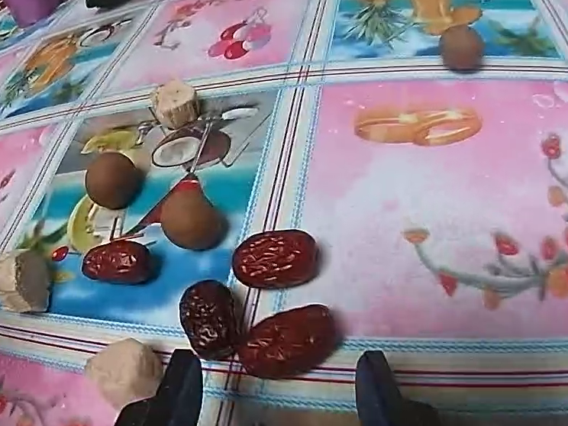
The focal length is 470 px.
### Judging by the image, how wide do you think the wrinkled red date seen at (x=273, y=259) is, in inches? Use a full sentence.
To fit around the wrinkled red date seen at (x=273, y=259), the fingers should spread 0.7 in.

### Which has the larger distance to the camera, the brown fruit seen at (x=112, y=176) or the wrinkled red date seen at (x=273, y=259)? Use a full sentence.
From the camera's viewpoint, the farther of the brown fruit seen at (x=112, y=176) and the wrinkled red date seen at (x=273, y=259) is the brown fruit.

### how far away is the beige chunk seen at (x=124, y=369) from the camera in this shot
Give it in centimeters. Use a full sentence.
Seen from the camera, the beige chunk seen at (x=124, y=369) lies at a depth of 13.7 cm.

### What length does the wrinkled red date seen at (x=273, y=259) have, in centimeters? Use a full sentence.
End to end, the wrinkled red date seen at (x=273, y=259) spans about 2.7 cm.

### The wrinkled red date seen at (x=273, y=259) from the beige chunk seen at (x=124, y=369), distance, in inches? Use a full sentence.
Between the wrinkled red date seen at (x=273, y=259) and the beige chunk seen at (x=124, y=369), the distance is 2.3 in.

